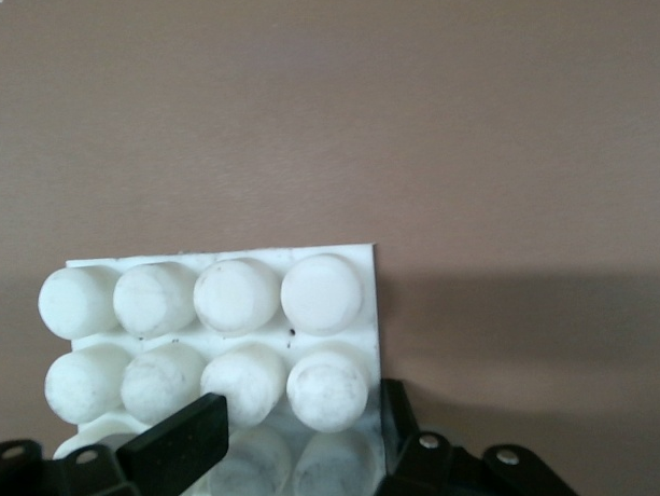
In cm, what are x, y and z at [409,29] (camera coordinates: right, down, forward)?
(2.9, -7.9, 14.9)

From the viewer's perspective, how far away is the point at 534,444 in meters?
0.14

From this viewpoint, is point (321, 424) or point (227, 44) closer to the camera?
point (321, 424)

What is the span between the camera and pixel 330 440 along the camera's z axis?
14.3 cm

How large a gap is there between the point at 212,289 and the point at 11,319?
113 mm

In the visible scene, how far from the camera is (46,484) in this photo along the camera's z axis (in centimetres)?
9.6

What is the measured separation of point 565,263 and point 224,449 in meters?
0.13

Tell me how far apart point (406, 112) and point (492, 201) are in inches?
1.73

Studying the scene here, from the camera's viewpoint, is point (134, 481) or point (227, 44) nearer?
point (134, 481)

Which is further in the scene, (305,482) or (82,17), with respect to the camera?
(82,17)

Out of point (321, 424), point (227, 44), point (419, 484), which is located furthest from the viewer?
point (227, 44)

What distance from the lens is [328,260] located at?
5.27 inches

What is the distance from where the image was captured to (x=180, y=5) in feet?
0.55

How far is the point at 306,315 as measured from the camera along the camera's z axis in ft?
0.44

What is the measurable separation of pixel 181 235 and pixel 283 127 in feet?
0.19

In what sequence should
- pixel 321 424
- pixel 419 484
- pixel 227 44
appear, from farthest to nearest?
1. pixel 227 44
2. pixel 321 424
3. pixel 419 484

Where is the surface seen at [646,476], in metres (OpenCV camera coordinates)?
(0.105, 0.075, 0.136)

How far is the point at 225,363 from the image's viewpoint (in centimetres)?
14.0

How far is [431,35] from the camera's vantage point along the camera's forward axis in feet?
0.48

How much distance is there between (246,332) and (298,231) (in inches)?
1.66

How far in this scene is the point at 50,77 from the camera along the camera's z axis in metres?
0.18

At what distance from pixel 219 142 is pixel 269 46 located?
4.1 cm

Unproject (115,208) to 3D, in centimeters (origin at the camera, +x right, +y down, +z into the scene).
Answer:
(-8.9, -1.6, 17.3)
